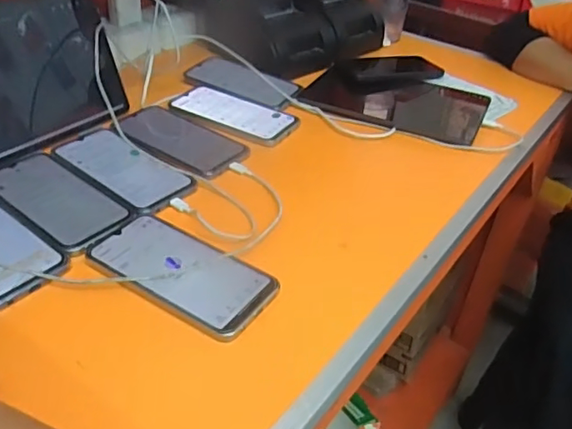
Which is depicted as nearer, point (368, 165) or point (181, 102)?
point (368, 165)

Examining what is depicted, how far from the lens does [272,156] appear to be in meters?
0.67

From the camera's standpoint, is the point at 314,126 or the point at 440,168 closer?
the point at 440,168

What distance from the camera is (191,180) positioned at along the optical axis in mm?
625

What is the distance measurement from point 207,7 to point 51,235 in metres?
0.56

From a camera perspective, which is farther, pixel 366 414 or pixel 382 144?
pixel 366 414

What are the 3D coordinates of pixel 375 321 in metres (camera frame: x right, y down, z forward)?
(0.077, 0.091, 0.471)

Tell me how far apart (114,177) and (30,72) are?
0.17m

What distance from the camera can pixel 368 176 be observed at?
64.6 cm

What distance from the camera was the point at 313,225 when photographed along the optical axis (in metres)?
0.57

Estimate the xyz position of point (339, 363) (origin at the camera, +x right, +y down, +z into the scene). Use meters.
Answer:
(0.042, 0.117, 0.434)

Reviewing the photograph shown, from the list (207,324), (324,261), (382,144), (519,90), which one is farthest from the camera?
(519,90)

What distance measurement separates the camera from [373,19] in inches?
37.48

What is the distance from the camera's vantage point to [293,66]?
87.8 centimetres

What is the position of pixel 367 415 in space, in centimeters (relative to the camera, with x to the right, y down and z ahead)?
(14.6, 36.1, 99.5)

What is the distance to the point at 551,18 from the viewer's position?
0.88 m

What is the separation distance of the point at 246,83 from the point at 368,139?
0.705 ft

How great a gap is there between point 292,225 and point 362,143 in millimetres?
193

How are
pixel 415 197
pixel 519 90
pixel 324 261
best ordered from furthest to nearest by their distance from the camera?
pixel 519 90 → pixel 415 197 → pixel 324 261

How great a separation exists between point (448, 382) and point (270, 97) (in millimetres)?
735

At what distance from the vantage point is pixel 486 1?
1242 millimetres

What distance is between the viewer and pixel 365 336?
0.46 meters

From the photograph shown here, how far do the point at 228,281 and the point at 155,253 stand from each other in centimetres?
7.6
